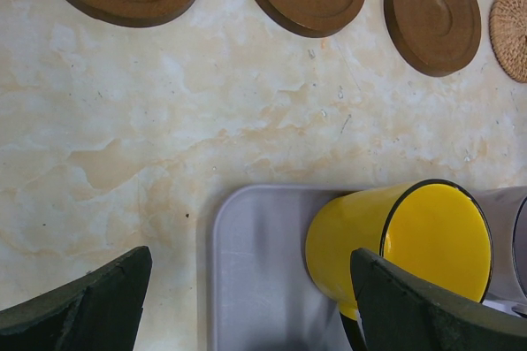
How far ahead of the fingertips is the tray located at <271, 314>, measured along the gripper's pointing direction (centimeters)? 2.1 cm.
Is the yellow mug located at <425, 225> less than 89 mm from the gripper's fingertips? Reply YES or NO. NO.
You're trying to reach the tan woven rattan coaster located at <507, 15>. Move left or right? Right.
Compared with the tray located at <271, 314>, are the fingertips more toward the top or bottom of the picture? Top.
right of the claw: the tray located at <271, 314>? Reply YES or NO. YES.
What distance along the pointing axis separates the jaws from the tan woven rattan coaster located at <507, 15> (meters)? 0.311 m.
